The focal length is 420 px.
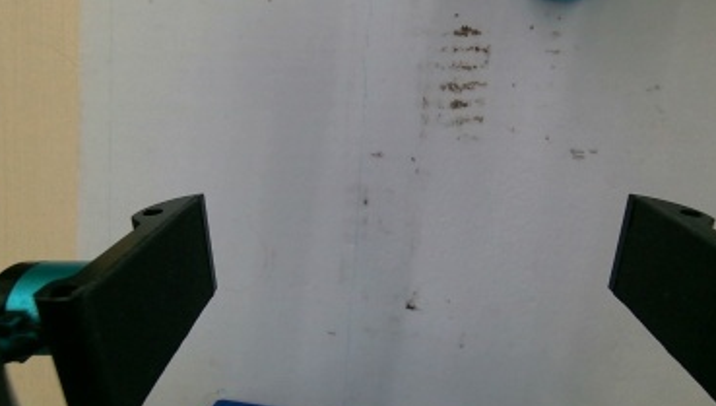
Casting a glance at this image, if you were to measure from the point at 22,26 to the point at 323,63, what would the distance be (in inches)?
9.22

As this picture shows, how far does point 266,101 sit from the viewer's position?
0.924 feet

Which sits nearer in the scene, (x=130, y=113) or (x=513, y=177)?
(x=513, y=177)

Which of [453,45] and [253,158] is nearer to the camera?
[453,45]

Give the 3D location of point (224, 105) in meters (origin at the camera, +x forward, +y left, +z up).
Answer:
(0.286, 0.090, 0.065)

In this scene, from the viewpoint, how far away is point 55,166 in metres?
0.324

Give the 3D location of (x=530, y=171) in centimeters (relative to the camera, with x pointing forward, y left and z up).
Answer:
(26.1, -10.9, 2.0)

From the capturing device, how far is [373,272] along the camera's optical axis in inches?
11.07

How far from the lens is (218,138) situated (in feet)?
0.947

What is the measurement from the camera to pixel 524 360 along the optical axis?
10.72 inches

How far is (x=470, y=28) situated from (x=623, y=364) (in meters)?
0.236

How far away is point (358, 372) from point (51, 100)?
301mm

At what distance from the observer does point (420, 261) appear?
27.6cm

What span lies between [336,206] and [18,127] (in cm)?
25.5

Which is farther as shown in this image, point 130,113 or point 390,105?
point 130,113

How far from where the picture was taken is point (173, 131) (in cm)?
29.3

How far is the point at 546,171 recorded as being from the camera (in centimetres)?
26.0

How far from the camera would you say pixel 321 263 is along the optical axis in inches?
11.25

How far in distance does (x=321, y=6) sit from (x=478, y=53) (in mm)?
105

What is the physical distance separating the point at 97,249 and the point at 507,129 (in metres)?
0.296

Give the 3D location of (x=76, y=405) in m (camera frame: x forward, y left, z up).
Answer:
(0.062, 0.041, -0.029)
